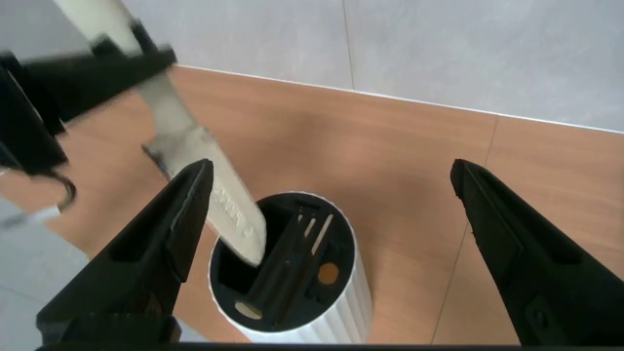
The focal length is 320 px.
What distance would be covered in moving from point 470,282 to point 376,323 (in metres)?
0.14

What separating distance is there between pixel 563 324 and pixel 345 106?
68.9 cm

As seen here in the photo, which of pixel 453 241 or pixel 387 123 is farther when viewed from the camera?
pixel 387 123

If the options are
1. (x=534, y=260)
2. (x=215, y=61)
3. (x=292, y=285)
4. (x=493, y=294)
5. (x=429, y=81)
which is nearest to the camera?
(x=534, y=260)

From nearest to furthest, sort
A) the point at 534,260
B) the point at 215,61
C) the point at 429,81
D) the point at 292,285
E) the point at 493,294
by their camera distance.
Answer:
the point at 534,260 → the point at 292,285 → the point at 493,294 → the point at 429,81 → the point at 215,61

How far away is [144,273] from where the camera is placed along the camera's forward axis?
0.07 m

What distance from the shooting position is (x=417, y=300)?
0.43m

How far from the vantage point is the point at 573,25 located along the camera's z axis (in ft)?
1.51

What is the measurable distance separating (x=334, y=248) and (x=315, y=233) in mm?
26

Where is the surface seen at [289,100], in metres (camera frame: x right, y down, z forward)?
(-0.055, -0.185, 0.789)

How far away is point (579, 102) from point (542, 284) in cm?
62.5

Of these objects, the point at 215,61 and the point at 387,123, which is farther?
the point at 215,61

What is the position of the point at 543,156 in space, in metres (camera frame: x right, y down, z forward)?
(0.396, -0.033, 0.540)

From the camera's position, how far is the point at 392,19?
0.58 m

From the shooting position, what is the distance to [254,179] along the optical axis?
64.2 centimetres

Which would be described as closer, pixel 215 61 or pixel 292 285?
pixel 292 285

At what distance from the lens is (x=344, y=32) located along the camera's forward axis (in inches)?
25.32

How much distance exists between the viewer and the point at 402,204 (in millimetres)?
535

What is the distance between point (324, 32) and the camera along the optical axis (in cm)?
66.5

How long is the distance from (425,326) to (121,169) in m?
0.73

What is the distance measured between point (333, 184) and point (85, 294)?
0.54 metres

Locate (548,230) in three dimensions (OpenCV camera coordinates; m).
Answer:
(0.063, 0.015, 0.084)

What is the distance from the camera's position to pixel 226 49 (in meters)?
0.85
